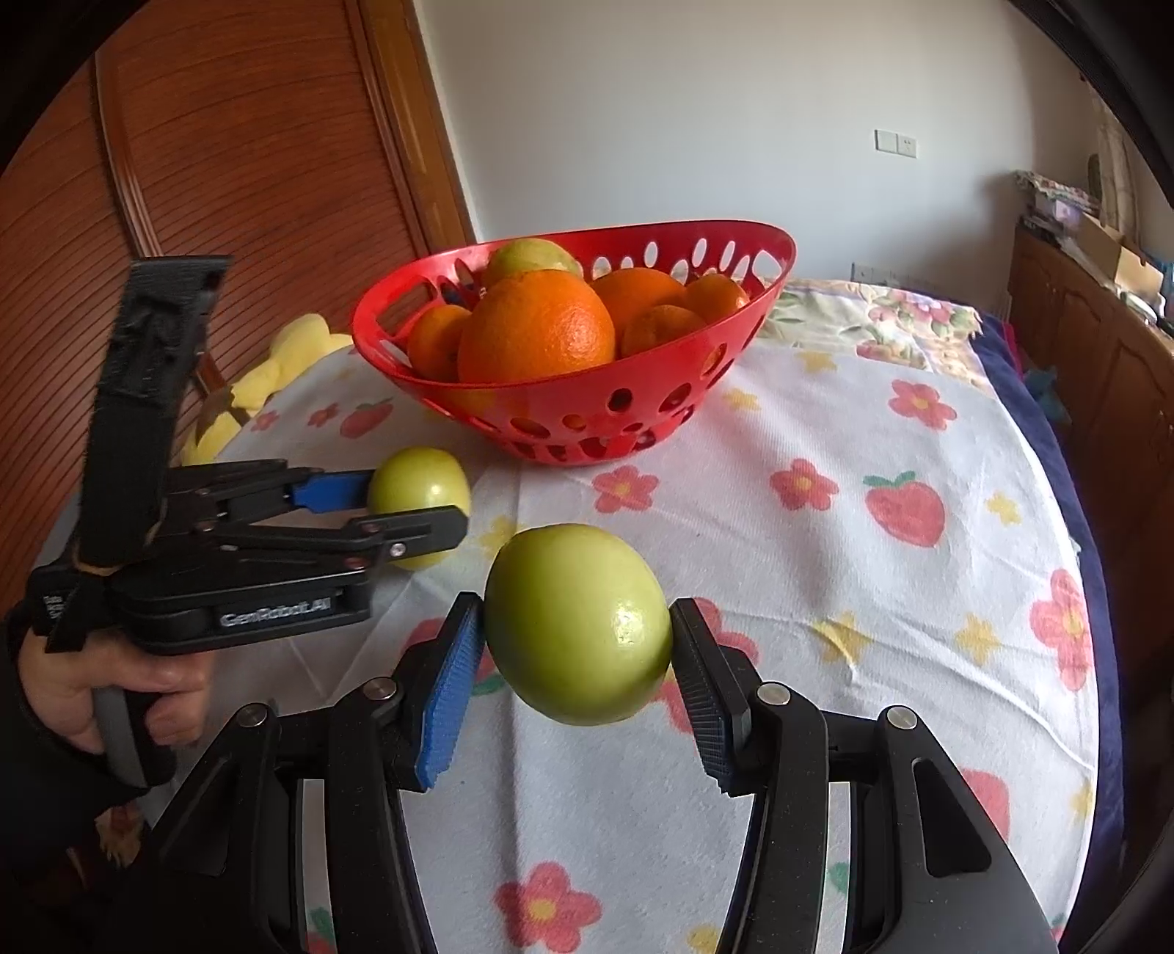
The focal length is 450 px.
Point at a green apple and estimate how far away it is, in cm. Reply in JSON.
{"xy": [577, 614], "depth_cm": 9.7}
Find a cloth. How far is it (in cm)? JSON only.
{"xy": [870, 584], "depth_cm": 16.3}
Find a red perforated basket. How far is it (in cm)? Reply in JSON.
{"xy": [609, 412], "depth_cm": 17.7}
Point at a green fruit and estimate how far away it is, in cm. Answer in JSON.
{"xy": [523, 253], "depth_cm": 26.6}
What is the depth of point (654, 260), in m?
0.302
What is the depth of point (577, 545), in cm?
10.8
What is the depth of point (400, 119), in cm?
84.3
